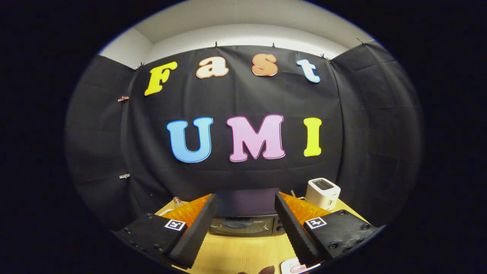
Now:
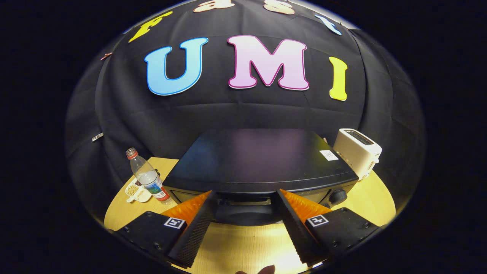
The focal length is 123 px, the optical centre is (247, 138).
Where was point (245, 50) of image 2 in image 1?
[238, 131]
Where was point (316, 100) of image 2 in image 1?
[292, 161]
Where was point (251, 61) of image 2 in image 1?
[243, 141]
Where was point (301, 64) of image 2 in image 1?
[279, 137]
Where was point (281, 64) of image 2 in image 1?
[264, 141]
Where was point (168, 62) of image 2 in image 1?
[186, 136]
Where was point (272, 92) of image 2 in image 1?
[258, 162]
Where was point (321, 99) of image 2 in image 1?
[297, 160]
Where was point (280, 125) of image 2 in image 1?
[266, 182]
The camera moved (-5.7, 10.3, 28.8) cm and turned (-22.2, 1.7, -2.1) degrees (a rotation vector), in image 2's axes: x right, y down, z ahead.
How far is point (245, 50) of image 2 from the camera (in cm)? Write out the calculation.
Same point in image 1: (238, 131)
Lens distortion: too large to triangulate
Depth by eye ≈ 38.8 cm
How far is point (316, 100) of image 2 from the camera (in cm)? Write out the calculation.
Same point in image 1: (292, 161)
Lens distortion: too large to triangulate
Depth by eye ≈ 52.4 cm
